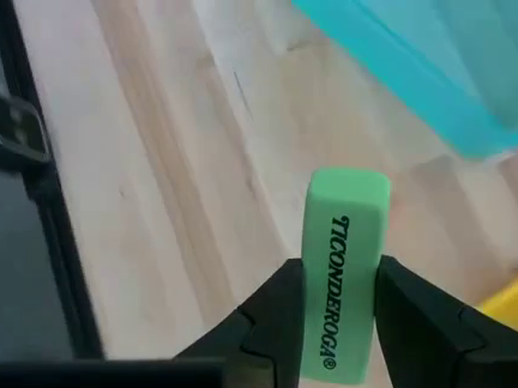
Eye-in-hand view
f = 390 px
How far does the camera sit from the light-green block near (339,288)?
3.9 in
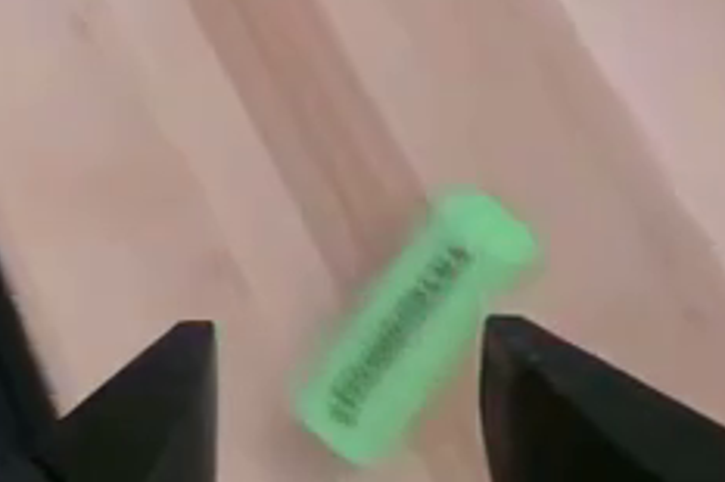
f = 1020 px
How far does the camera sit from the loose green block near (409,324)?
7.9 in
